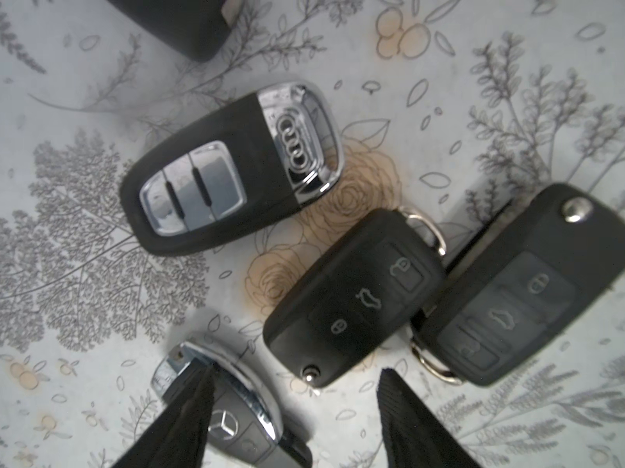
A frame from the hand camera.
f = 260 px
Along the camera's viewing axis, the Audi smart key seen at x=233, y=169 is 0.084 m out.
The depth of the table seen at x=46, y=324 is 0.117 m.
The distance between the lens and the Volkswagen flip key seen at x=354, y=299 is 0.087 m.
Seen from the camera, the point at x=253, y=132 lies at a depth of 0.081 m.
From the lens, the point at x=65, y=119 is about 0.098 m away.
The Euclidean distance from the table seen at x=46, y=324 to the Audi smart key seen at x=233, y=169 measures 0.123 m.
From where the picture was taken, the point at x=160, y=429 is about 0.064 m away.
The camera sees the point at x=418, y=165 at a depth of 0.094 m.
